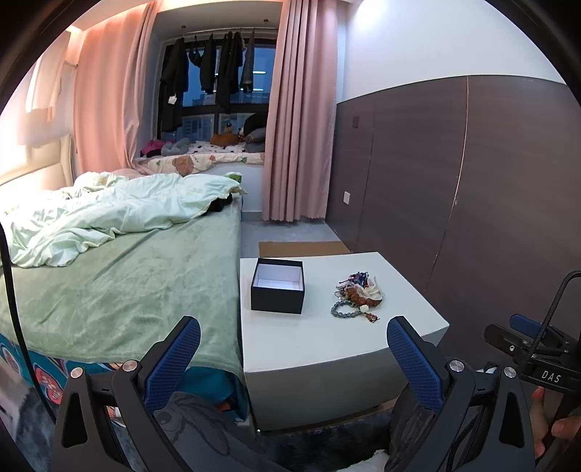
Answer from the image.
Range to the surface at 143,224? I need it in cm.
72.0cm.

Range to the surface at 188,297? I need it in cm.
45.1cm.

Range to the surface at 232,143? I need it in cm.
223.0cm.

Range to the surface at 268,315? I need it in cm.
42.7cm.

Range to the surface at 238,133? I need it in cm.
241.6cm.

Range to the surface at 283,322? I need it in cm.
41.3cm.

